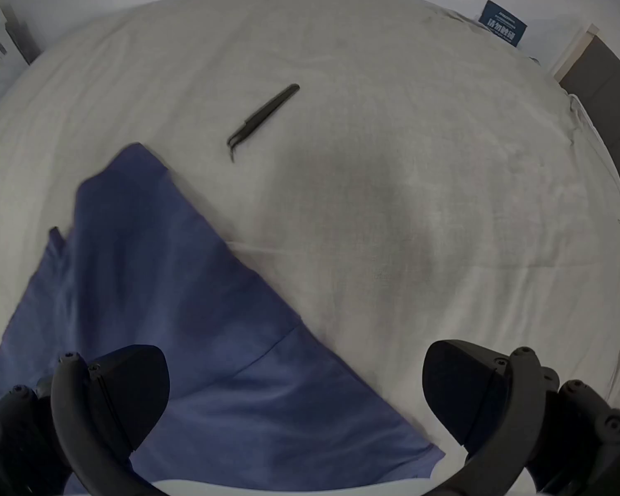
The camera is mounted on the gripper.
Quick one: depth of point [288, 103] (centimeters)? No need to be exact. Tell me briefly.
18 cm.
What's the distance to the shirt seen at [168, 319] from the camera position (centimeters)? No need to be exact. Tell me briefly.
Its depth is about 12 cm.
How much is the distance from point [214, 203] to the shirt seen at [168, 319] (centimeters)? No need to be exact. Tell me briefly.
Best guess: 9 cm.
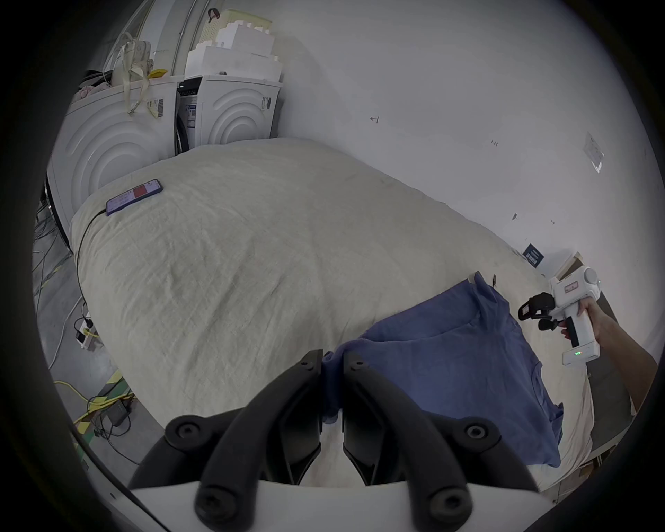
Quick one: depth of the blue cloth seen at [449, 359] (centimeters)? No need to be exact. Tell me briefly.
24 cm.
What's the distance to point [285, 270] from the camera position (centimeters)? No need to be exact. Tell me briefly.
Its depth is about 30 cm.
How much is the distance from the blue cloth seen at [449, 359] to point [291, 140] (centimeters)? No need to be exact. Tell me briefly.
Best guess: 113 cm.
